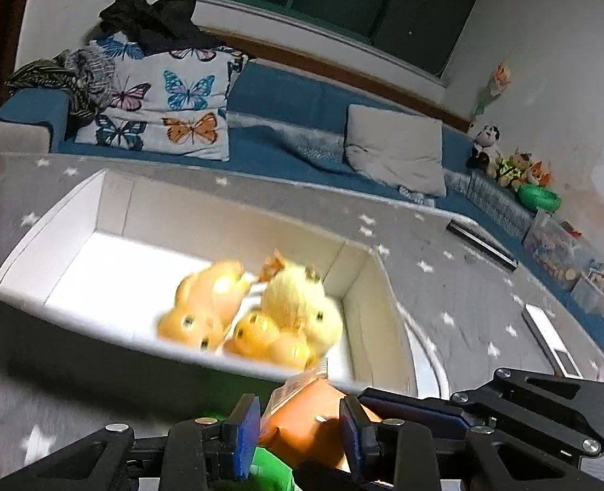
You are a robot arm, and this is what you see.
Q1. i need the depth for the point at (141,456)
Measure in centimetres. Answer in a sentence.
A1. The point at (141,456) appears at a camera distance of 8.3cm.

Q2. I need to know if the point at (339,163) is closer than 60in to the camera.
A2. Nope

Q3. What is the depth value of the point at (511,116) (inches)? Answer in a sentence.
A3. The camera is separated from the point at (511,116) by 94.0in.

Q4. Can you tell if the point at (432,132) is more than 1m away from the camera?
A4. Yep

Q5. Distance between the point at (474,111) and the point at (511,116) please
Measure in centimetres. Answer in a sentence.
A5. As the crow flies, the point at (474,111) to the point at (511,116) is 33.7cm.

